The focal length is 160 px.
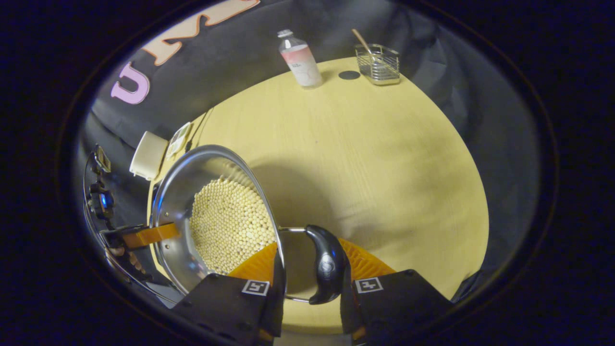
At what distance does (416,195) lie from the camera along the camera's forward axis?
17.7 cm

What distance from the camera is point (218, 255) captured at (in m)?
0.17

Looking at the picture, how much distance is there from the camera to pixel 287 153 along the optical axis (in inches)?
10.62

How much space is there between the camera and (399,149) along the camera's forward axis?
8.23 inches

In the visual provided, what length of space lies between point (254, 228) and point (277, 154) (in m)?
0.15

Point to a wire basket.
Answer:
[382, 62]

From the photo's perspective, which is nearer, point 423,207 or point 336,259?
point 336,259

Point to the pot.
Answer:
[178,192]

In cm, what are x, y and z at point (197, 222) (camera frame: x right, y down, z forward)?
(-19.1, 8.8, 20.5)

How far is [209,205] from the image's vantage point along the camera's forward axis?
210 millimetres

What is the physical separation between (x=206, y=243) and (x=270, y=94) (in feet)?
1.41

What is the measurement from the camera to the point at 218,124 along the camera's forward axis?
0.40 m

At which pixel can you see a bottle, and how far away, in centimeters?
(300,60), 23.2 centimeters

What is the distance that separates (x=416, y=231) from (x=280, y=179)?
0.23 meters

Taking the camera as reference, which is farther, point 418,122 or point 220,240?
point 418,122

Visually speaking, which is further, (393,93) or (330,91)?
(330,91)

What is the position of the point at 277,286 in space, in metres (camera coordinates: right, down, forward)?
(-0.017, 0.071, 0.065)

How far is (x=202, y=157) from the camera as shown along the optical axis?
18.0 centimetres

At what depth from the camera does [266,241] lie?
0.17m

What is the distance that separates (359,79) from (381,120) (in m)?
0.17
